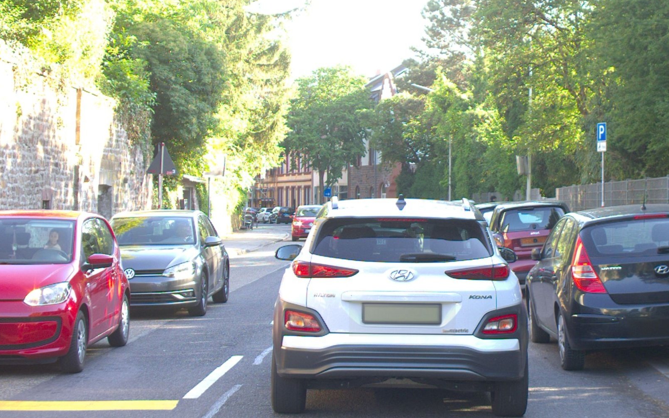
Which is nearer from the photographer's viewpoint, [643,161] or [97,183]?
[97,183]

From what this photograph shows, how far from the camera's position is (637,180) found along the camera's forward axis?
32105mm

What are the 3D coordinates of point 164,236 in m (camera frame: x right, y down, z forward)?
(-2.61, 0.42, 21.99)

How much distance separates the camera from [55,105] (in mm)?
26093

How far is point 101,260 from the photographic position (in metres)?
13.4

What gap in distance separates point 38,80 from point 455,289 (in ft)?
53.0

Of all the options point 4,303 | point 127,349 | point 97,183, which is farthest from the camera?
point 97,183

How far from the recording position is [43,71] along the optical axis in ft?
79.6

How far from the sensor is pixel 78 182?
92.4 ft

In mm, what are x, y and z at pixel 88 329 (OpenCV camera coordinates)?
(-2189, 1066, 12734)

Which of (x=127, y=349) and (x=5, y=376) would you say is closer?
(x=5, y=376)

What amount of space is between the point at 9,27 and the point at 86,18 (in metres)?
2.44

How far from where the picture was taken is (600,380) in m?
12.5

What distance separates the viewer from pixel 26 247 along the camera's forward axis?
1369 centimetres

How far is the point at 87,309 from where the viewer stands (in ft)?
41.6

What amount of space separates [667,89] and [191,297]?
13322mm

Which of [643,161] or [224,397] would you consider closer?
[224,397]

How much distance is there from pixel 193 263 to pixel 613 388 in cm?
835

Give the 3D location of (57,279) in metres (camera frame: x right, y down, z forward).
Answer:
(-2.46, 0.62, 12.70)

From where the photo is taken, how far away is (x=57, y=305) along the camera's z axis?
40.9 feet

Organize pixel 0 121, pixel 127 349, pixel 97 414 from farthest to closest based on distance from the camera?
pixel 0 121 → pixel 127 349 → pixel 97 414

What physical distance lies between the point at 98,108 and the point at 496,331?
20888 mm

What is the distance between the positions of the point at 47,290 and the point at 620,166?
82.1ft
